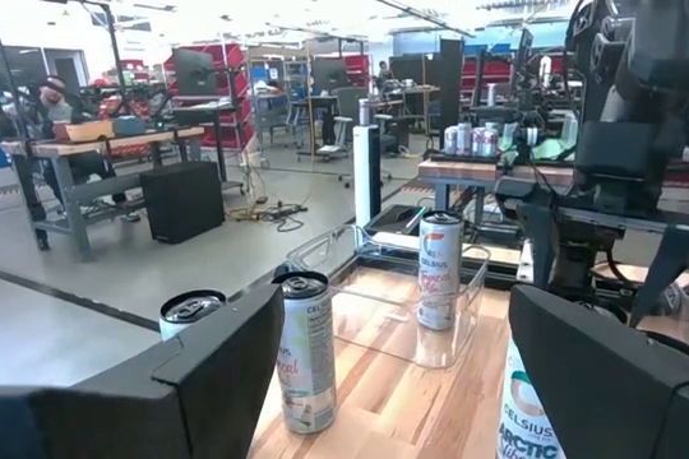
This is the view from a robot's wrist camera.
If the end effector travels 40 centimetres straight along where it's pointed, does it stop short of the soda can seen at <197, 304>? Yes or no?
no
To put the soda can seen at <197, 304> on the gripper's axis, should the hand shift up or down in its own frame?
down
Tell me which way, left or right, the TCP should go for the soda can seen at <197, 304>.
left
